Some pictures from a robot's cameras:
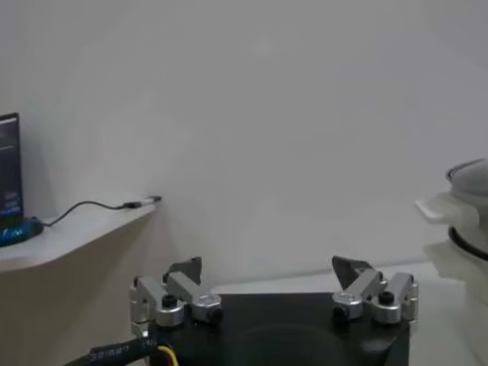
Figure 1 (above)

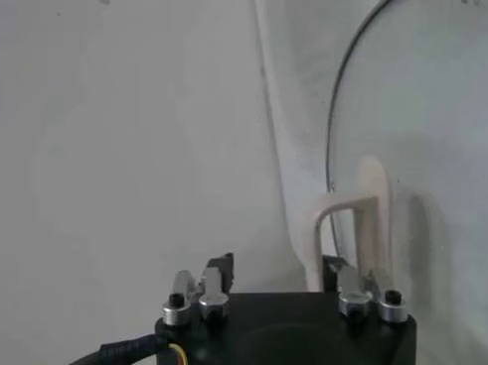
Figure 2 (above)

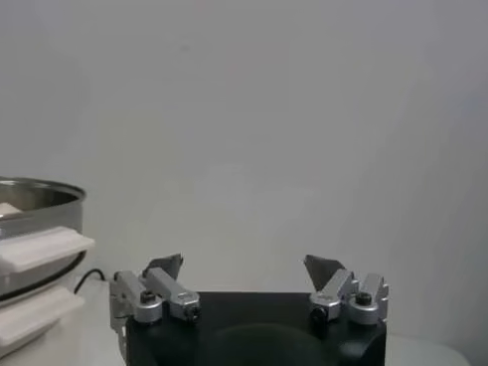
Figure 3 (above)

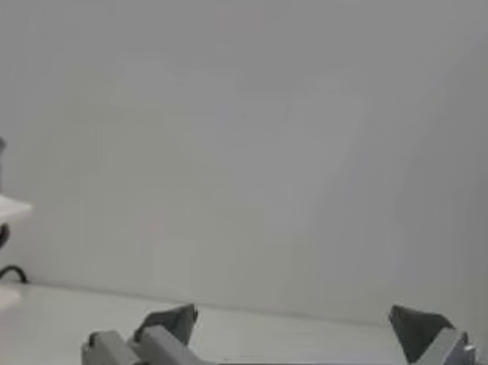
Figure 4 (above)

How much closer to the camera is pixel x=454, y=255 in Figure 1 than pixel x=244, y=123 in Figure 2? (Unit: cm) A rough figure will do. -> 23 centimeters
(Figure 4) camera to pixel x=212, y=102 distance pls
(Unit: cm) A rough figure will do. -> 61 centimeters
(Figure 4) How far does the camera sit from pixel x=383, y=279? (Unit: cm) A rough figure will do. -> 62 centimeters
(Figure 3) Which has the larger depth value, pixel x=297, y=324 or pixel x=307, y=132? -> Pixel x=307, y=132
